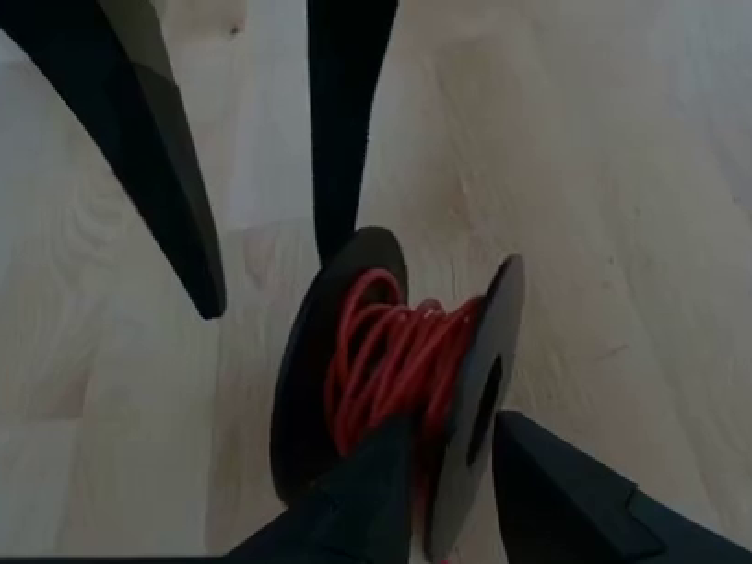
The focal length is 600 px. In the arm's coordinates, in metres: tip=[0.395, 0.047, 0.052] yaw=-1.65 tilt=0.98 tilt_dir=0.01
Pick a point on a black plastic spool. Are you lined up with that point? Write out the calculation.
Black plastic spool: pixel (305, 454)
Going straight down, the gripper lands at: (451, 435)
Offset right in the image ≈ -0.027 m
Offset up in the image ≈ -0.002 m
Image right, in the arm's axes = (cos(yaw), sin(yaw)) = (cos(-1.65), sin(-1.65)) = (-0.079, -0.997)
Image up, in the arm's axes = (-sin(yaw), cos(yaw)) = (0.997, -0.079)
Move = offset right × image right + offset up × image up = -0.027 × (-0.079, -0.997) + (-0.002) × (0.997, -0.079) = (0.000, 0.027) m
Goal = tip + move = (0.395, 0.047) + (0.000, 0.027) = (0.395, 0.074) m
Distance to move = √(0.000² + 0.027²) = 0.027 m
Lined up (within 0.02 m)? 0.027 ≥ 0.02, so no
